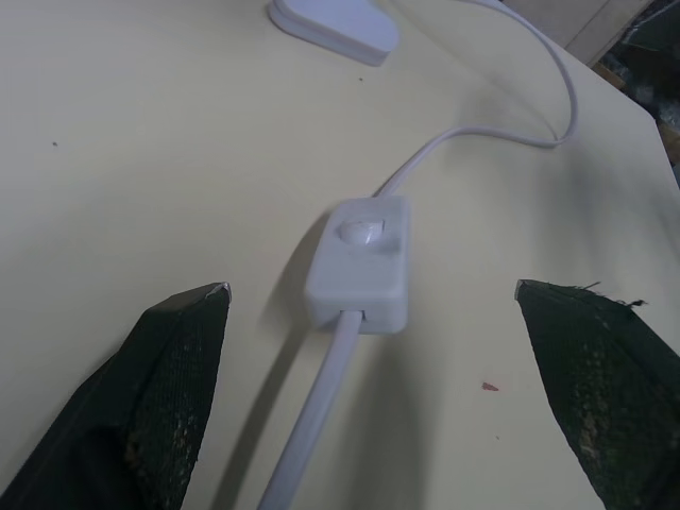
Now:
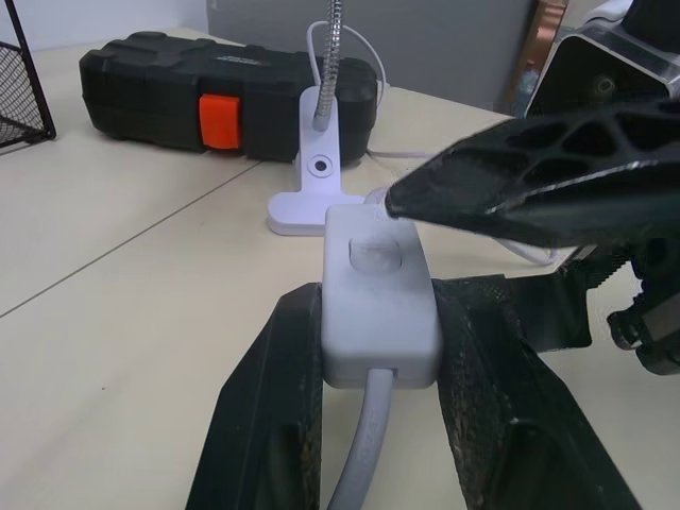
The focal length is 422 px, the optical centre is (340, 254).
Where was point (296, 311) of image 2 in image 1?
on the gripper
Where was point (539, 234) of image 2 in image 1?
on the gripper
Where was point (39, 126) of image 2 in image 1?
out of view
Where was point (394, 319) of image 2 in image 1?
moved
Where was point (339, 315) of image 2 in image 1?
moved
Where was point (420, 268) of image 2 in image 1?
moved
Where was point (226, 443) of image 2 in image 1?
on the gripper
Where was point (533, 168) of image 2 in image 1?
on the gripper
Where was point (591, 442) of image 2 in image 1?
on the gripper
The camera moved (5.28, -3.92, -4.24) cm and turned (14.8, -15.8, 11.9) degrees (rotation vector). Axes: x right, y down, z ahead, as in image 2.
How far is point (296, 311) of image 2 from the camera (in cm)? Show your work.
Match in image 1: it moves with the camera, so can't triangulate
Depth ≈ 7.8 cm
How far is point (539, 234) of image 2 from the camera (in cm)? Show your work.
Match in image 1: it moves with the camera, so can't triangulate
Depth ≈ 6.2 cm
